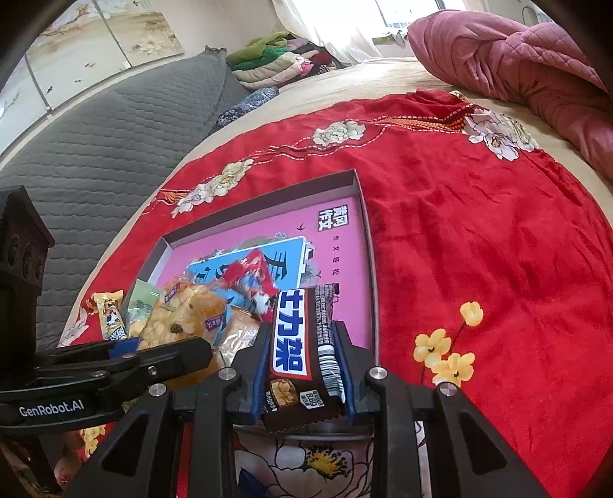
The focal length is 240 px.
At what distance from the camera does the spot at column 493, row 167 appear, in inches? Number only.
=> 7.2
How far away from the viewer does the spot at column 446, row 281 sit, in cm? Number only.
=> 13.9
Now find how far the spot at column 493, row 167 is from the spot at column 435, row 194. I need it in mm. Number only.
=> 108
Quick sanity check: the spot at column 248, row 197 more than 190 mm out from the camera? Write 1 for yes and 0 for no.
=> 1
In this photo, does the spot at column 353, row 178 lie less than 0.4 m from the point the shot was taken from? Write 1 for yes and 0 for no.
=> 1
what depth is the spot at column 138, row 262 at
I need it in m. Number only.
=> 0.345
